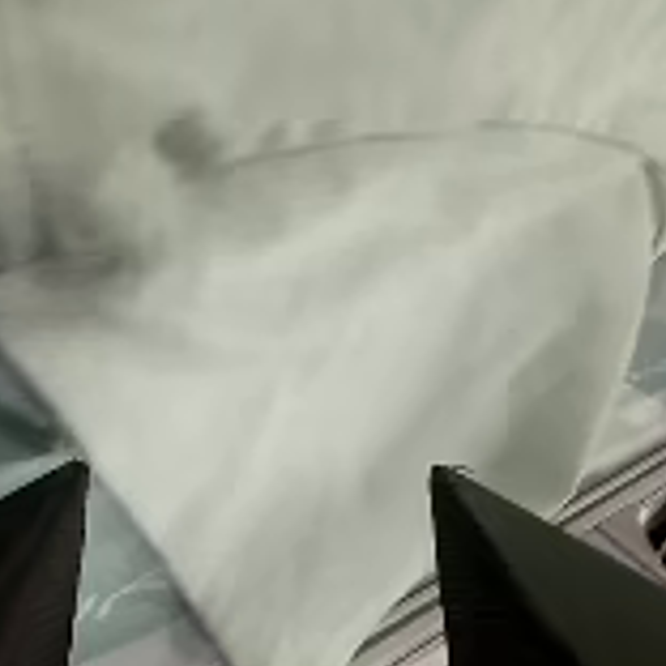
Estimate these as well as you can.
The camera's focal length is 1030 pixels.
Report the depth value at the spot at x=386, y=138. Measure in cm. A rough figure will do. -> The spot at x=386, y=138 sits about 19 centimetres away.
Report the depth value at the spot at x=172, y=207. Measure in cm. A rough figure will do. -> The spot at x=172, y=207 sits about 16 centimetres away.
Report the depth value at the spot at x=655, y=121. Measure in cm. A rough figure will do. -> The spot at x=655, y=121 sits about 28 centimetres away.
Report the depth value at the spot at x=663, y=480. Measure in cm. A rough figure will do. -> The spot at x=663, y=480 sits about 55 centimetres away.
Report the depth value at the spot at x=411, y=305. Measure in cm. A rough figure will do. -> The spot at x=411, y=305 sits about 24 centimetres away.
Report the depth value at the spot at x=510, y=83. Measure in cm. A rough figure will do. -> The spot at x=510, y=83 sits about 21 centimetres away.
